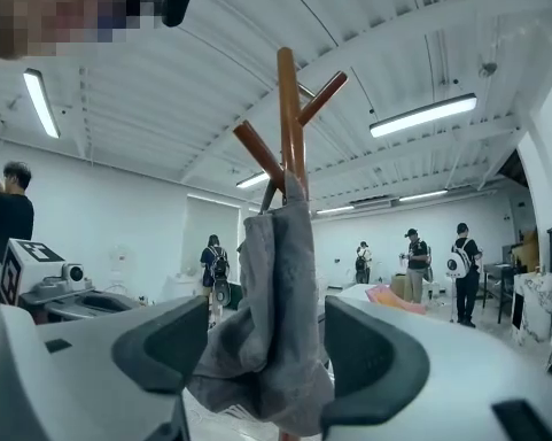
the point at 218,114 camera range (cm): 181
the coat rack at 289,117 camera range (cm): 22
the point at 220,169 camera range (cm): 316
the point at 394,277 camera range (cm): 401
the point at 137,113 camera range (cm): 155
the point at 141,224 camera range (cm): 264
